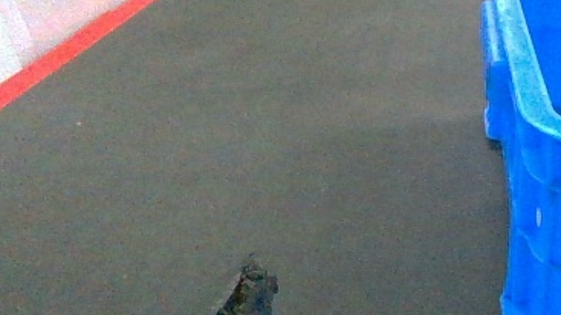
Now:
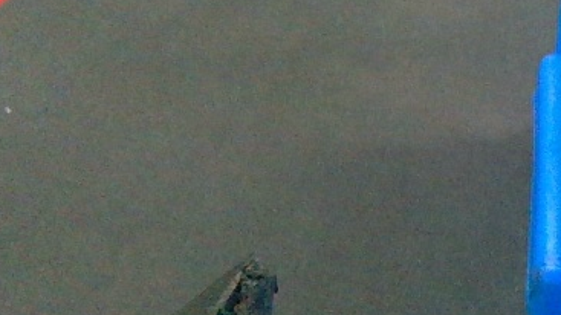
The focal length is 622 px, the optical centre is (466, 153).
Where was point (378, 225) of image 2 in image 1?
[374, 167]
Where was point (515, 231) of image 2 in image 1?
[473, 165]
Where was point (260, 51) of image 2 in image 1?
[271, 85]
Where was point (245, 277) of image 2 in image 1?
on the gripper
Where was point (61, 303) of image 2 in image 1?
[144, 218]
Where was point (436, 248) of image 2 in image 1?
[418, 176]
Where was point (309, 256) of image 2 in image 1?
[326, 185]
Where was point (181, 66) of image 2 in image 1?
[211, 96]
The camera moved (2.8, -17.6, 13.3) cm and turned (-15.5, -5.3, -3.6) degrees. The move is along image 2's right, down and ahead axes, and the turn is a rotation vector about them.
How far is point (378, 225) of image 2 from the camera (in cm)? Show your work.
In image 1: (374, 167)
Lens distortion: small
Without the rotation = (374, 167) rotated by (15.5, 5.3, 3.6) degrees = (435, -8)
Disparity in y = -8 - 225 = -233 px
Pixels from centre = -8 - 153 = -161 px
Depth = (focal length · move down - pixels from centre · move ahead) / disparity = (622 · (-17.6) - (-161) · 13.3) / (-233) = (-10947.2 - (-2141.3)) / (-233) = -8805.9 / (-233) = 37.8 cm
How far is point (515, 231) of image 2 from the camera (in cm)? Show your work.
In image 1: (473, 165)
Lens distortion: small
Without the rotation = (473, 165) rotated by (15.5, 5.3, 3.6) degrees = (537, -5)
Disparity in y = -5 - 231 = -236 px
Pixels from centre = -5 - 153 = -158 px
Depth = (focal length · move down - pixels from centre · move ahead) / disparity = (622 · (-17.6) - (-158) · 13.3) / (-236) = (-10947.2 - (-2101.4)) / (-236) = -8845.8 / (-236) = 37.5 cm
